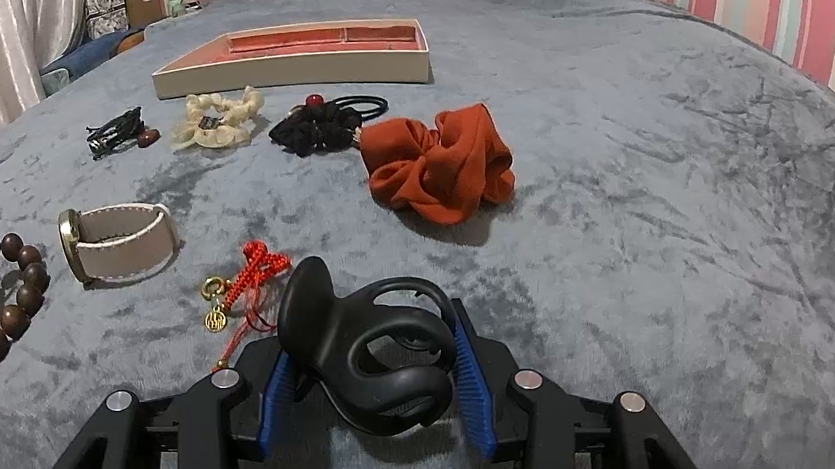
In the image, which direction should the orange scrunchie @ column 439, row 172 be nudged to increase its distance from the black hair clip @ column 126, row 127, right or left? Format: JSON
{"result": "right"}
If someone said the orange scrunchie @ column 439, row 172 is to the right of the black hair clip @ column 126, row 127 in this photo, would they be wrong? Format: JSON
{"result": "no"}
